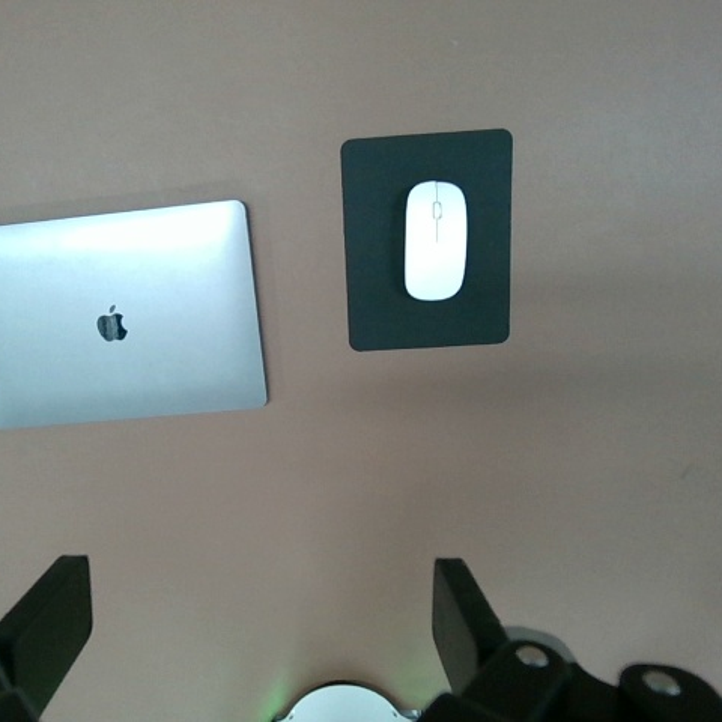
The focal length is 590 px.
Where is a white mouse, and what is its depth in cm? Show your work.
Location: (436, 239)
Endpoints: (436, 181), (436, 300)
Size in the image = 300 - 181 = 119 px
Physical size ~ 11.2 cm
Distance from the camera = focal length * physical size / size in the image = 590 * 11.2 / 119 = 55.5 cm
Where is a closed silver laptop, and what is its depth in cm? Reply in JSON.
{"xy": [109, 315], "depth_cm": 59.7}
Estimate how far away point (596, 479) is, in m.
0.634
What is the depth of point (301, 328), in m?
0.603
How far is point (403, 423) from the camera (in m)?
0.624
